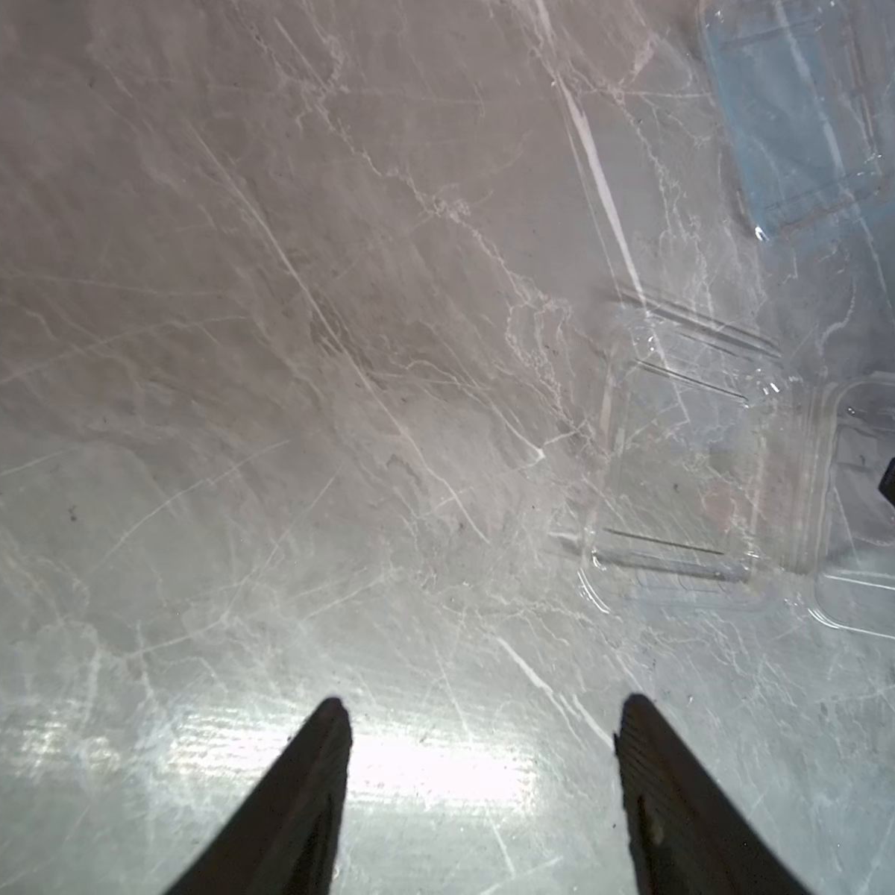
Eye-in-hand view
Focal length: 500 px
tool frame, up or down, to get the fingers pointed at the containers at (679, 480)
Go down.

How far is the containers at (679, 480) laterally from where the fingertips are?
Approximately 3.2 inches right.

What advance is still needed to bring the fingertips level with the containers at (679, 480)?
4.8 inches ahead.

